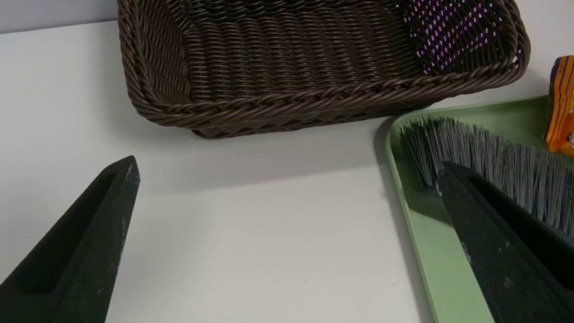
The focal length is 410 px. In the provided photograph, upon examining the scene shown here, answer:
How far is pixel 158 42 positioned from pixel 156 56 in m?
0.02

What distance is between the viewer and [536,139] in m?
0.40

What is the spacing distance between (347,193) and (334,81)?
0.372ft

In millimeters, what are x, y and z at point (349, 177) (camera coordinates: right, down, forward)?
(56, 15, 371)

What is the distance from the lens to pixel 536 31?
1.508ft

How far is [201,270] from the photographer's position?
326 mm

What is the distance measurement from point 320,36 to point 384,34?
0.07 metres

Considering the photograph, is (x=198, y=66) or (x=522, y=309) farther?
(x=198, y=66)

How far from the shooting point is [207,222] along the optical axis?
13.55 inches

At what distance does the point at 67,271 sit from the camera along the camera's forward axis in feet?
0.24

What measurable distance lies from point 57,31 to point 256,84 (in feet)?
0.76

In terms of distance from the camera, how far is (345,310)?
32.0 cm

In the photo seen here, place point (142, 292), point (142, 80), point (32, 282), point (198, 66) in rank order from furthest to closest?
point (198, 66), point (142, 292), point (142, 80), point (32, 282)

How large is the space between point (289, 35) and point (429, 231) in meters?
0.24

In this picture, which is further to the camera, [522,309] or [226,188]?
[226,188]

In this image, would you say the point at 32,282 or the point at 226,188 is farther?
the point at 226,188

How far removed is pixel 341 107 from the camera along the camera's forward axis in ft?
0.95

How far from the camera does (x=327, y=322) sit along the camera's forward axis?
0.32 m

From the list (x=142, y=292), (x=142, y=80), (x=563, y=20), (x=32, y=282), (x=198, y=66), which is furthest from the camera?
(x=563, y=20)

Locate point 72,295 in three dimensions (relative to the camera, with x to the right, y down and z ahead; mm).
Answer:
(-40, 25, 71)

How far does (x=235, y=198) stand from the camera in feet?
1.17

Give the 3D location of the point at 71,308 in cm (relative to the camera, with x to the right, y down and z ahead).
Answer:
(-4.0, 2.7, 7.0)

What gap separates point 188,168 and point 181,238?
0.07 meters
